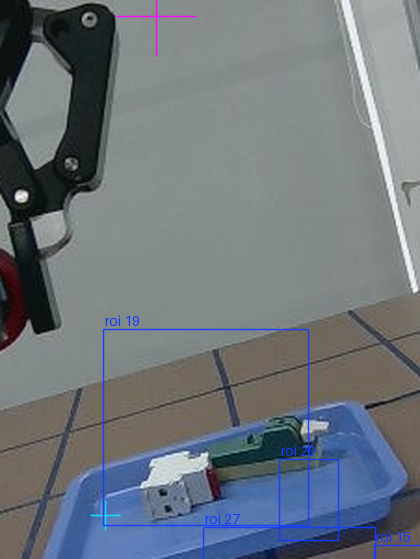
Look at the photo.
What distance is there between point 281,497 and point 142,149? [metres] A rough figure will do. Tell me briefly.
Somewhere around 1.8 m.

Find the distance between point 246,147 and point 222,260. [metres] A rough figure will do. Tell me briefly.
Somewhere around 0.3 m.

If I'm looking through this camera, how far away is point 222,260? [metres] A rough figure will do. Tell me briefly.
Estimated at 2.5 m.

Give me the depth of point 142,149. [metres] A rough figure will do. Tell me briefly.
Point 142,149 sits about 2.5 m away.

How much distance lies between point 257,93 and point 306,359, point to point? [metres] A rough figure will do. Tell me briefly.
I get 1.4 m.

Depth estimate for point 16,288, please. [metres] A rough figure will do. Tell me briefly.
Roughly 0.3 m from the viewpoint.

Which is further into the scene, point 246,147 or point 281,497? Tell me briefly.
Point 246,147 is more distant.

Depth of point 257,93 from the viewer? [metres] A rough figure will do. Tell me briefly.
Looks like 2.5 m.

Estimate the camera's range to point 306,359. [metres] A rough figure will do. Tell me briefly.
Roughly 1.3 m.

